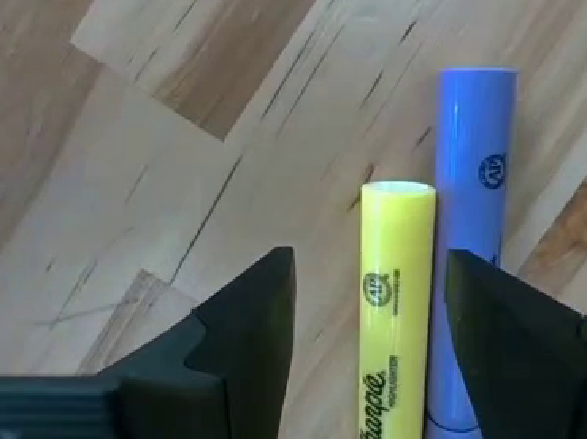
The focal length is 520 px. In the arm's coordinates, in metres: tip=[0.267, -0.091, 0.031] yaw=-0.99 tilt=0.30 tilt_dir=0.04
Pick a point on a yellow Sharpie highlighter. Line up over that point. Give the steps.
Yellow Sharpie highlighter: pixel (395, 325)
Spot straight below the gripper: (363, 259)
Gap right in the image ≈ 0.008 m
Gap up in the image ≈ -0.016 m
Image right, in the arm's axes = (cos(yaw), sin(yaw)) = (cos(-0.99), sin(-0.99)) = (0.549, -0.836)
Image up, in the arm's axes = (-sin(yaw), cos(yaw)) = (0.836, 0.549)
Move = gap right × image right + gap up × image up = 0.008 × (0.549, -0.836) + (-0.016) × (0.836, 0.549) = (-0.009, -0.015) m
New position = tip + move = (0.267, -0.091) + (-0.009, -0.015) = (0.258, -0.106) m
Distance to move = √((-0.009)² + (-0.015)²) = 0.017 m
Lined up before moving (within 0.02 m)? 0.017 < 0.02, so yes
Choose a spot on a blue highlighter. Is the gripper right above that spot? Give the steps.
Blue highlighter: pixel (475, 198)
Spot straight below the gripper: (363, 259)
Gap right in the image ≈ 0.026 m
Gap up in the image ≈ 0.015 m
Image right, in the arm's axes = (cos(yaw), sin(yaw)) = (cos(-0.99), sin(-0.99)) = (0.549, -0.836)
Image up, in the arm's axes = (-sin(yaw), cos(yaw)) = (0.836, 0.549)
Move = gap right × image right + gap up × image up = 0.026 × (0.549, -0.836) + 0.015 × (0.836, 0.549) = (0.027, -0.014) m
New position = tip + move = (0.267, -0.091) + (0.027, -0.014) = (0.294, -0.105) m
Distance to move = √(0.027² + (-0.014)²) = 0.030 m
Lined up (within 0.02 m)? 0.030 ≥ 0.02, so no
